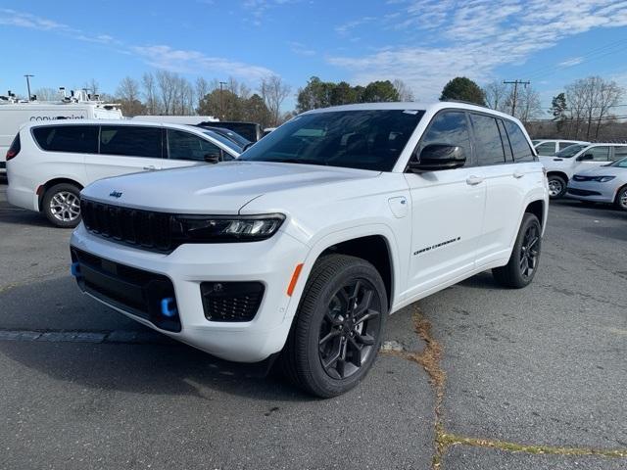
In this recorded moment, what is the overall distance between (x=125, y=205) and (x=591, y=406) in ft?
9.84

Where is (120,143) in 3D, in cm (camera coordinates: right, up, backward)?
(-331, 157, -866)

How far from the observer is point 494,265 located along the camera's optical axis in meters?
4.74

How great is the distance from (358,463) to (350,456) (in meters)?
0.06

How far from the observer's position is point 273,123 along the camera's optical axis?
72.9m

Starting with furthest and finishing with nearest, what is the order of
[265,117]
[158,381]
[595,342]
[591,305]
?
[265,117], [591,305], [595,342], [158,381]

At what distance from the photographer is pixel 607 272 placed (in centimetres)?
634

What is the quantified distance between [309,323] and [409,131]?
173cm

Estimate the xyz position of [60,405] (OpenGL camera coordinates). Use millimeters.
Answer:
(-1474, -995, -2934)

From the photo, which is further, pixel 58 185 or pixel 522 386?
pixel 58 185

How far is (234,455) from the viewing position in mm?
2521

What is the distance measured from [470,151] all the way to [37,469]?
377 centimetres

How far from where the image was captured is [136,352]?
3645 mm

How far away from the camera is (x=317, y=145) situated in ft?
13.0

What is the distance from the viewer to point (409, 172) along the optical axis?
3479 millimetres

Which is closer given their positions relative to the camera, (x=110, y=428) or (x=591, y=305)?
(x=110, y=428)

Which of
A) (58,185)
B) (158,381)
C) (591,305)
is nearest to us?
(158,381)

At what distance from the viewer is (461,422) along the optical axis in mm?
2844

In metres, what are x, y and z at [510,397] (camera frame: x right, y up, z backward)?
(1.23, -1.01, -3.14)

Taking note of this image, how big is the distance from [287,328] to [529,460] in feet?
4.54

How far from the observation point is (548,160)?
51.2 ft

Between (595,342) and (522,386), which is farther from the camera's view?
(595,342)

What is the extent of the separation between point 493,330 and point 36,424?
3380mm
